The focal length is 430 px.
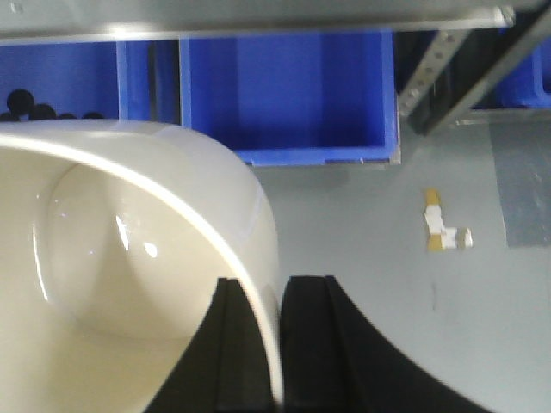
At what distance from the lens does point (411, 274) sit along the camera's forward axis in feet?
3.29

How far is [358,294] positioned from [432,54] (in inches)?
22.19

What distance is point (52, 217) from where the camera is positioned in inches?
6.54

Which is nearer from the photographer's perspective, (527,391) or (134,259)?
(134,259)

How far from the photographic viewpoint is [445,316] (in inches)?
38.66

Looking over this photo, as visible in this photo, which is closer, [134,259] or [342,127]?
[134,259]

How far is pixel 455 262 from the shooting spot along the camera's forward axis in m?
1.02

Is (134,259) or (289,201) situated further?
(289,201)

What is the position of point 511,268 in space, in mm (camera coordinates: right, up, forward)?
(558, -177, 1019)

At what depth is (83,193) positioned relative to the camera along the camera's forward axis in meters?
0.16

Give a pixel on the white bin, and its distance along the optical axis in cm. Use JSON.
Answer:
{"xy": [113, 259], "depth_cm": 17.1}

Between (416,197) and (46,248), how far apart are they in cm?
102.7

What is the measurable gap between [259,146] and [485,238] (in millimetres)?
665

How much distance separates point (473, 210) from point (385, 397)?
1.21m

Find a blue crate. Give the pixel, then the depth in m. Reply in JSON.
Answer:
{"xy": [288, 95], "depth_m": 0.927}

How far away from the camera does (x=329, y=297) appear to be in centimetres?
9.9

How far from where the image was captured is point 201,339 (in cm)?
8.2

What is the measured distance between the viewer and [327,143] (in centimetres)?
95.9

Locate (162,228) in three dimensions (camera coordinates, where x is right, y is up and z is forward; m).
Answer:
(-0.042, -0.014, 0.163)
